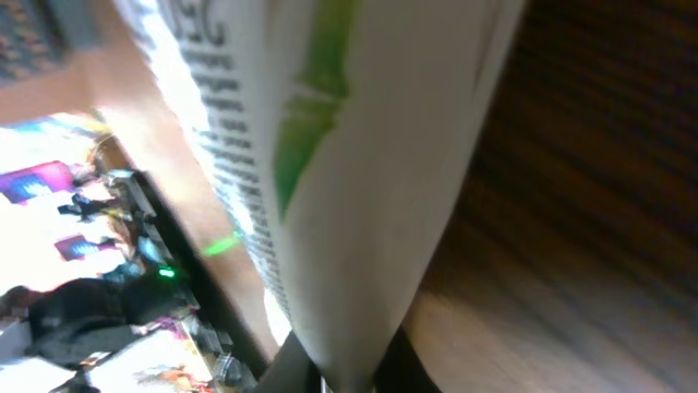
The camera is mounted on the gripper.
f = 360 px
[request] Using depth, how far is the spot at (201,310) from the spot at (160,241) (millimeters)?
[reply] 109 millimeters.
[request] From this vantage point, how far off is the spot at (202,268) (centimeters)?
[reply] 42.4 centimeters.
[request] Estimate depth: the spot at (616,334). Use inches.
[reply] 2.3 inches.
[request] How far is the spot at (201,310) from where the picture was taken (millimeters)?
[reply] 420 millimeters.
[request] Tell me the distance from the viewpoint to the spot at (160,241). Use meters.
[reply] 0.457 meters.
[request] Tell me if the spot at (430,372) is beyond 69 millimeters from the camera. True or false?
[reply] True.
